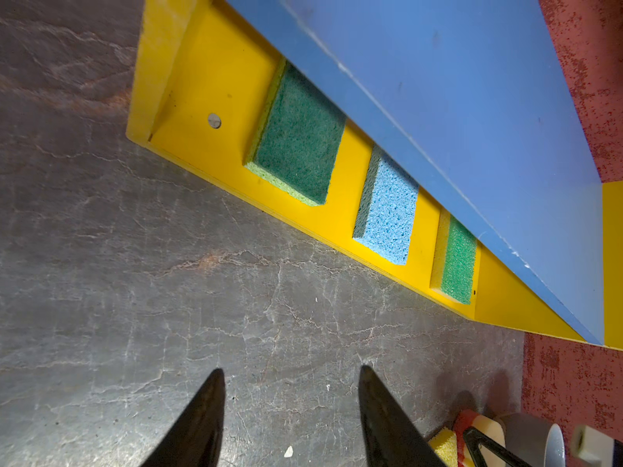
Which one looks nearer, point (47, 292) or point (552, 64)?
point (47, 292)

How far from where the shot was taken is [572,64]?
1.270 ft

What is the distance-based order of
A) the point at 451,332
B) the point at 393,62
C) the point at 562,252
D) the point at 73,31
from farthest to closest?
the point at 451,332 > the point at 562,252 > the point at 73,31 > the point at 393,62

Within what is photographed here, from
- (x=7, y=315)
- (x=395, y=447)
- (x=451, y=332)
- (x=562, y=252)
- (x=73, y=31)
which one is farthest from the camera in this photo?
(x=451, y=332)

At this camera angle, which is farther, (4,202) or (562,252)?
(562,252)

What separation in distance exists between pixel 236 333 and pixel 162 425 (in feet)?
0.225

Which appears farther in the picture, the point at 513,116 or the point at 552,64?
the point at 552,64

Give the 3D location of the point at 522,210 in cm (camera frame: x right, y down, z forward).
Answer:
(12.7, -1.3, 17.0)

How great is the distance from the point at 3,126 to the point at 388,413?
0.696 feet

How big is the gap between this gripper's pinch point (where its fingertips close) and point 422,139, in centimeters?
9.6

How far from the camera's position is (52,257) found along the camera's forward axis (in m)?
0.135

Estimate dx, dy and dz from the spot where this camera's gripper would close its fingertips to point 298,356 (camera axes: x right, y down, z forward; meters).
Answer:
(-0.004, 0.052, 0.141)

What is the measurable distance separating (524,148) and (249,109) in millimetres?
189

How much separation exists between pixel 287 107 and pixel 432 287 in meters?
0.279

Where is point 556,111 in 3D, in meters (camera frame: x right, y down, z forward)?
(0.204, -0.095, 0.236)

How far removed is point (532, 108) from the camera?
0.191 metres

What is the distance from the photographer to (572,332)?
0.353m

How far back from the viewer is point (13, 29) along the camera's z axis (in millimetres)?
128

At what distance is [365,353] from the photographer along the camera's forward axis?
291mm

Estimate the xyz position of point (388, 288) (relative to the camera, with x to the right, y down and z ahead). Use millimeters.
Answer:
(90, 61, 321)

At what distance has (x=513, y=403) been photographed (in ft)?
1.832

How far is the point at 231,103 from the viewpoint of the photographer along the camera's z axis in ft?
0.630

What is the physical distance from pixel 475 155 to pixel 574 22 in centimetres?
38.1

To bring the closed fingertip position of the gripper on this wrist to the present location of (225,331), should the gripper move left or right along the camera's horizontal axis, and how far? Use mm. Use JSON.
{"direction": "left", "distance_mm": 57}

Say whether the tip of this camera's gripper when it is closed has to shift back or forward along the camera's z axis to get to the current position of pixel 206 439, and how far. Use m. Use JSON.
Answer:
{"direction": "back", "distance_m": 0.021}

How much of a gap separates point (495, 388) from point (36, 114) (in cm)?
69.6

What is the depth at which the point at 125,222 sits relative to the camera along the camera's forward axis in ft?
0.514
